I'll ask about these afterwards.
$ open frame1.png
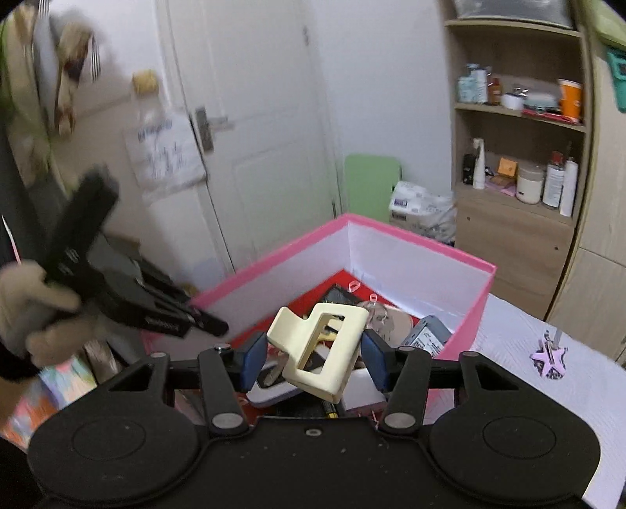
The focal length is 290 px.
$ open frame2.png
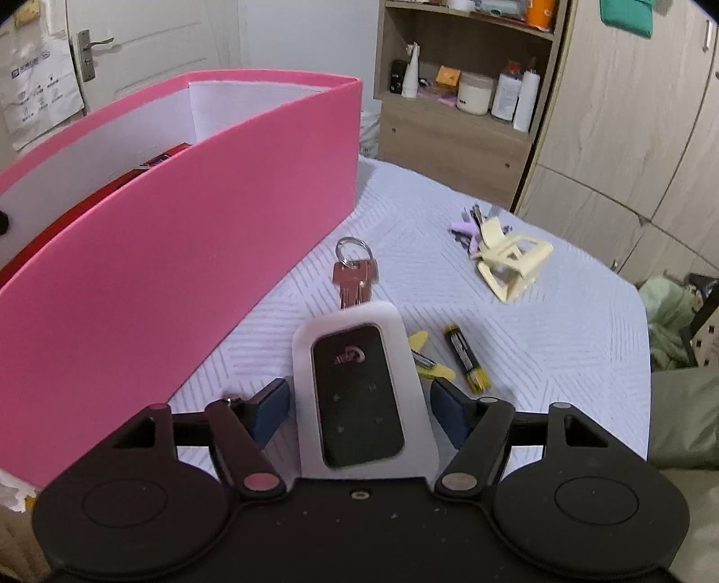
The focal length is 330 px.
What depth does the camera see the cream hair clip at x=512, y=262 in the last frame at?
Depth: 19.7 cm.
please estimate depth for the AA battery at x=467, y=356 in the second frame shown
The depth is 17.9 cm.
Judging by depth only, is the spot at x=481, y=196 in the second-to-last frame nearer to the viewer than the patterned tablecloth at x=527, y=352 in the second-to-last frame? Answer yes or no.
no
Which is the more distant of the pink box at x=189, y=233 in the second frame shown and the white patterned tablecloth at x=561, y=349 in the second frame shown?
The more distant is the white patterned tablecloth.
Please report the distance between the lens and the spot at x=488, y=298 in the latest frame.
Depth: 21.5 cm.
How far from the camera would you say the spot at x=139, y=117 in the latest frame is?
It's roughly 22.1 cm from the lens.
